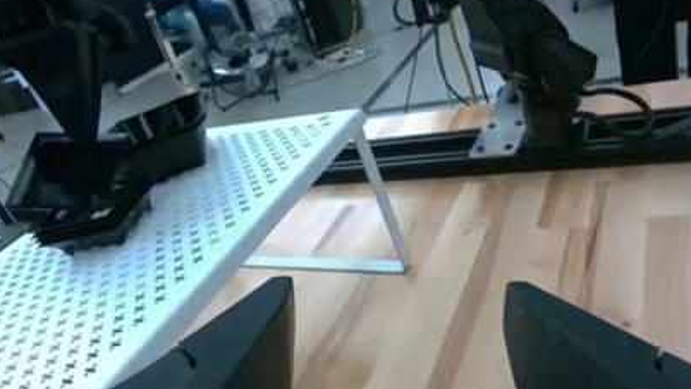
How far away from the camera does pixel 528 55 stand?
1.642 feet

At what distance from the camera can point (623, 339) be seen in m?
0.078

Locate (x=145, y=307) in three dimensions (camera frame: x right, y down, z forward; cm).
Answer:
(-10.3, 5.8, 28.5)

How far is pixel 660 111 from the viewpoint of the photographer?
54.5 cm

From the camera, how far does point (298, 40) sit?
177.15 inches

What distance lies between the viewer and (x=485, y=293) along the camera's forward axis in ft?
1.431

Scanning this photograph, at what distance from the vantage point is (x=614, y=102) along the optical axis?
0.626m

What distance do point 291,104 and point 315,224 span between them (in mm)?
3230

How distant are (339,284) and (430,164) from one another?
186 millimetres

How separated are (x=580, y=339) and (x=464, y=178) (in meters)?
0.529

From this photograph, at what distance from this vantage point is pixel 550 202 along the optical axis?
51.0 centimetres

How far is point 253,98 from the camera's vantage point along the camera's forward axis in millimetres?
4091

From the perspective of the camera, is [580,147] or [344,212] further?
[344,212]

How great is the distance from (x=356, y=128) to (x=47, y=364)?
25.4cm

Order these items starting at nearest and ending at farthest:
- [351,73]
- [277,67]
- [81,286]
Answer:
[81,286], [351,73], [277,67]

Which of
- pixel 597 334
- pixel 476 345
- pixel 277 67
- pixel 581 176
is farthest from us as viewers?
pixel 277 67

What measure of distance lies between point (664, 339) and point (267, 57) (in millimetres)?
4079

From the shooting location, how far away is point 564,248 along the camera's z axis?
1.472ft

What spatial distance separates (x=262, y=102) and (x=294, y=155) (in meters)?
3.648

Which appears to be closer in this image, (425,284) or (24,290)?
(24,290)

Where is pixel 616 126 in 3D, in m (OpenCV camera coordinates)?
(0.267, -0.067, 0.545)

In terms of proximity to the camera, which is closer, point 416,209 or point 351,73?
point 416,209

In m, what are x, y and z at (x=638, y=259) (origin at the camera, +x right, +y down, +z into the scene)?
(0.220, 0.049, 0.412)
